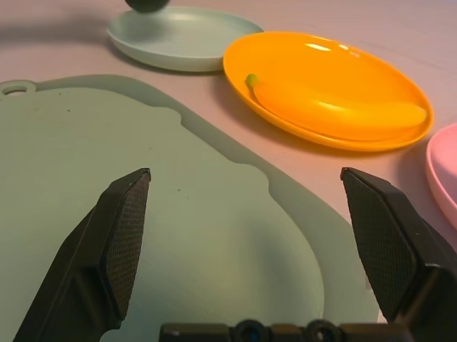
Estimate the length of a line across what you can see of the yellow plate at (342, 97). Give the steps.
Actual span ≈ 18.5 cm
Edge pixels: (223, 58), (430, 127)
Apparent span = √((430 - 223)² + (127 - 58)²) = 218 px
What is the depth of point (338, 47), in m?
0.386
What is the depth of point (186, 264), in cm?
17.1
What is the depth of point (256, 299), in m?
0.160
